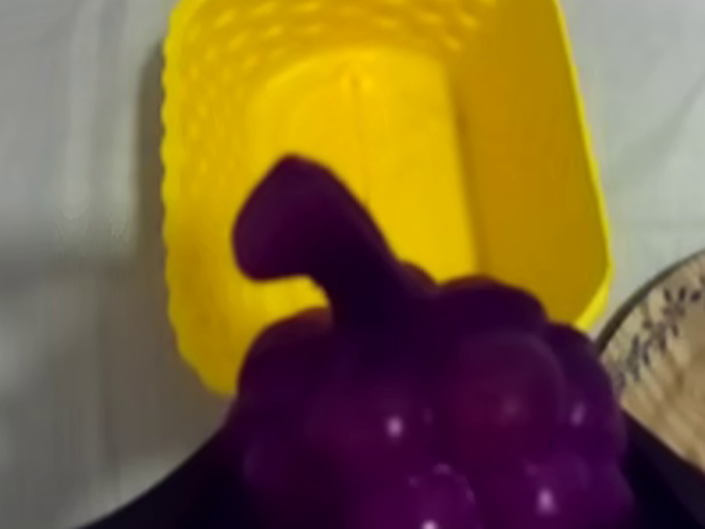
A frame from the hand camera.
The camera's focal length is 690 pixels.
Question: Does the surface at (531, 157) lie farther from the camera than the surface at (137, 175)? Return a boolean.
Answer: False

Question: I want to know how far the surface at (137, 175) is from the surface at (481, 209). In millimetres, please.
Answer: Around 210 millimetres.

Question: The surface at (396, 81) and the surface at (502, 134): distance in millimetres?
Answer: Around 83 millimetres.

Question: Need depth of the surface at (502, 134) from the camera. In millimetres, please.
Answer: Around 373 millimetres.

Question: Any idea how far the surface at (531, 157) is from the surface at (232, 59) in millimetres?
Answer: Around 174 millimetres.

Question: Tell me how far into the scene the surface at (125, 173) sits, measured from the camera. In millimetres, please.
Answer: Around 410 millimetres.

